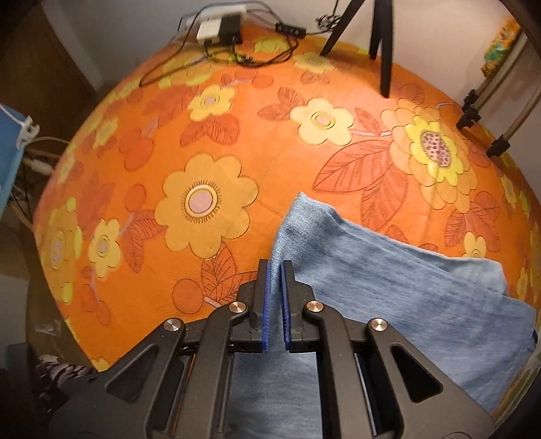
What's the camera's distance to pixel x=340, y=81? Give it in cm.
24.4
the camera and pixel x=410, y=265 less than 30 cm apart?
Yep
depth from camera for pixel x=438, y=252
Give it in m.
0.166
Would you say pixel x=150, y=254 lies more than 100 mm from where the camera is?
Yep
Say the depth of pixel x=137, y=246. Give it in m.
0.189
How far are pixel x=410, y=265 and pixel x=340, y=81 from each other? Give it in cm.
25.8
